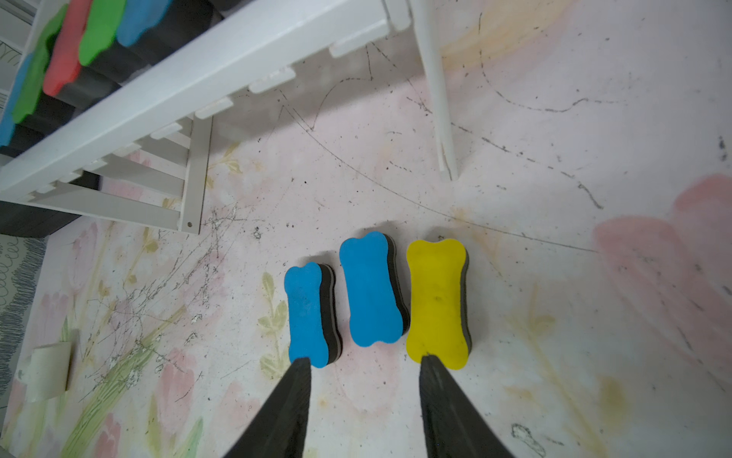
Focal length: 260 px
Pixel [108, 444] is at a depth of 292 mm.
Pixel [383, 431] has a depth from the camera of 174 mm.
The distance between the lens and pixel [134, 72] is 123 mm.
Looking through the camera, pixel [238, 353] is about 239 mm away.
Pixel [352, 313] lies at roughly 180 mm from the camera.
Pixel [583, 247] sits 149 mm from the camera.
